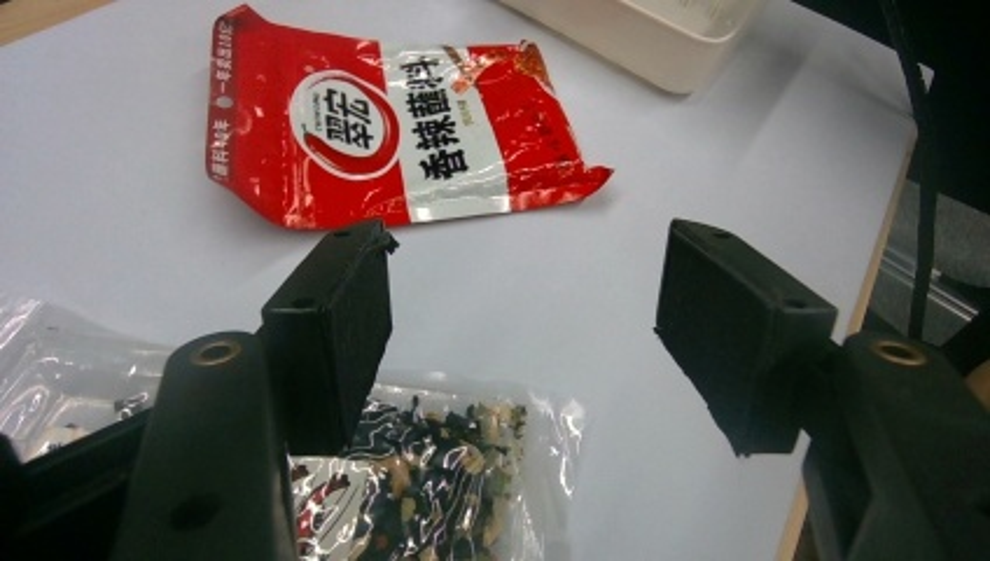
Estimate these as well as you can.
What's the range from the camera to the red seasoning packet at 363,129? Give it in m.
Looks like 0.305m.

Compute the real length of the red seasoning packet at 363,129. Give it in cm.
Roughly 20.5cm.

